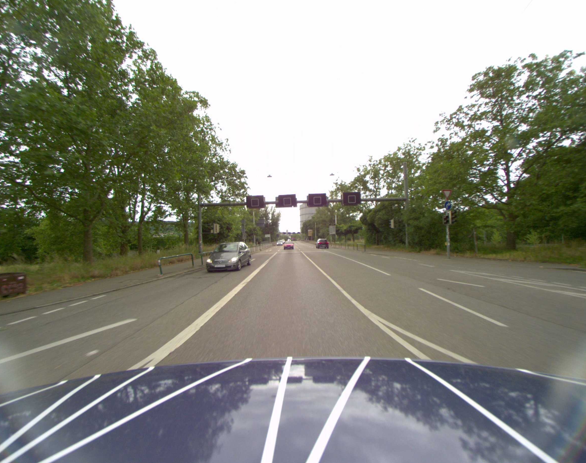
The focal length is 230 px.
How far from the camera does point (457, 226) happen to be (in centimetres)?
1766

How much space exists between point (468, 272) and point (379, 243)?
21490 millimetres

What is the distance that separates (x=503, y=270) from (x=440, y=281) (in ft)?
17.1

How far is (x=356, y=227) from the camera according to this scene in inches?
1584

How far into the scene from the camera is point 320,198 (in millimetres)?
23216

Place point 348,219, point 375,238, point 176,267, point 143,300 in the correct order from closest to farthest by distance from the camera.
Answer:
point 143,300, point 176,267, point 375,238, point 348,219

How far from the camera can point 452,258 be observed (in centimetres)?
1643

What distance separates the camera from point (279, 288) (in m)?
7.95

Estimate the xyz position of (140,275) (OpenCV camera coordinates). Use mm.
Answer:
(-8111, 2347, 12046)

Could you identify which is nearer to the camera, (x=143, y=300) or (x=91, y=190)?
(x=143, y=300)

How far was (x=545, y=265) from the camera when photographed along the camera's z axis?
1195cm

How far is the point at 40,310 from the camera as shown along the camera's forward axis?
6544 millimetres

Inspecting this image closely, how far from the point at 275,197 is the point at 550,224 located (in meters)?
27.1

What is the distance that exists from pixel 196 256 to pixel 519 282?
21.2 m

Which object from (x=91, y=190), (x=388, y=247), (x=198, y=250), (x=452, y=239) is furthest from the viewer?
(x=388, y=247)

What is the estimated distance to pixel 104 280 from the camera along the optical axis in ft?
35.0

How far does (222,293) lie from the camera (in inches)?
297

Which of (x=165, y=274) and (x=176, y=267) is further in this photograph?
(x=176, y=267)

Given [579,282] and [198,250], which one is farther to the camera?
[198,250]

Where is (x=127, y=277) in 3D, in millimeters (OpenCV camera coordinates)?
(-8413, 2336, 11486)

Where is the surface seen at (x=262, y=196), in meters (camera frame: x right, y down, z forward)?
(-3.04, -3.54, 23.21)

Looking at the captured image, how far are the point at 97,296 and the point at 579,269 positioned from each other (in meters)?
20.0

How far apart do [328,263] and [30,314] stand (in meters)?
13.8
